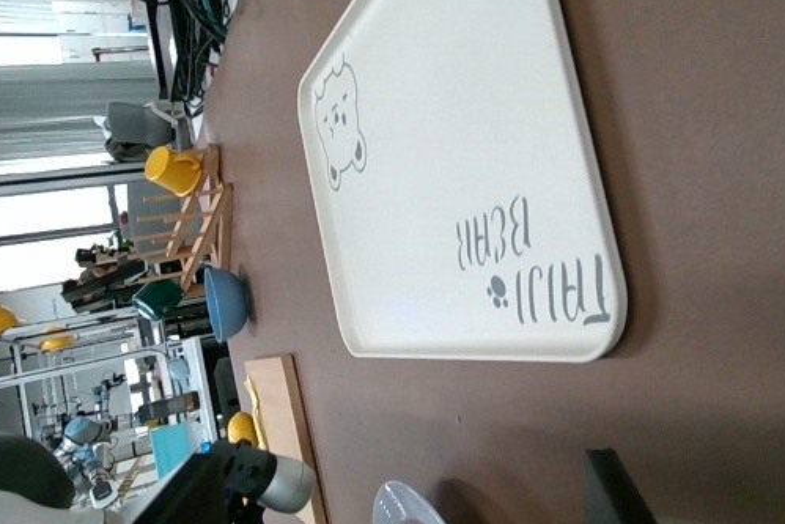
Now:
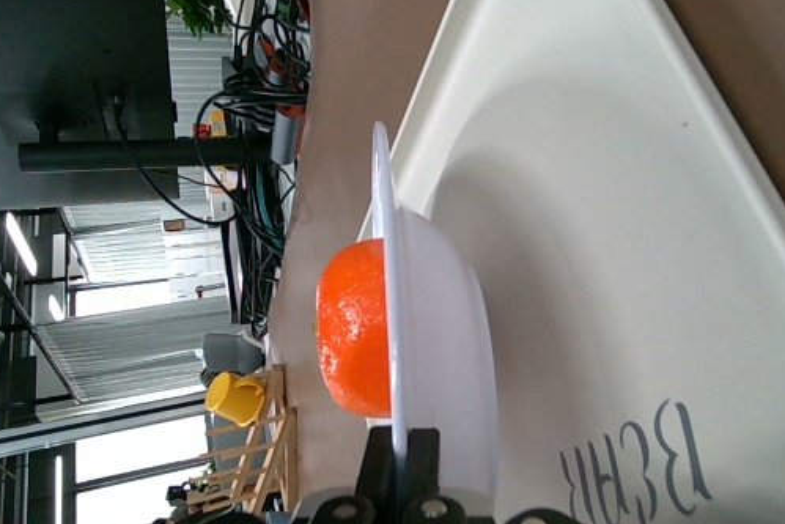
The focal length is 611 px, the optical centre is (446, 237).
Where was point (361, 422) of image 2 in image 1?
[306, 199]
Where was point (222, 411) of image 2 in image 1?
[162, 181]
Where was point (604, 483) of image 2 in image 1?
[479, 240]
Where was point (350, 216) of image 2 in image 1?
[304, 21]
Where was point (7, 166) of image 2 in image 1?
out of view
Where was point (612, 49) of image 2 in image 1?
out of view
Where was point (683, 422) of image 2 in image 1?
[524, 207]
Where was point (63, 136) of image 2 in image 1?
out of view
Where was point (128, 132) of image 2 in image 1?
out of view
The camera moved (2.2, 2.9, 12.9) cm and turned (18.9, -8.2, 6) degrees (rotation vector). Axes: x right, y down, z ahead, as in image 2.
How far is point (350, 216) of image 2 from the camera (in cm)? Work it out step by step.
Same point in image 1: (304, 21)
Lens distortion: small
With the camera's turn undone = (304, 21) rotated by (-18.9, 8.2, -6) degrees = (390, 243)
Parallax in x = 390 - 350 = 40 px
Pixels from centre = 390 - 446 = -56 px
Depth = (focal length × move right - pixels from centre × move ahead) / parallax = (611 × 2.2 - (-56) × 12.9) / 40 = (1344.2 - (-722.4)) / 40 = 2066.6 / 40 = 51.7 cm
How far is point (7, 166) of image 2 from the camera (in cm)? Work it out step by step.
Same point in image 1: out of view, so can't triangulate
Depth by eye ≈ 85.4 cm
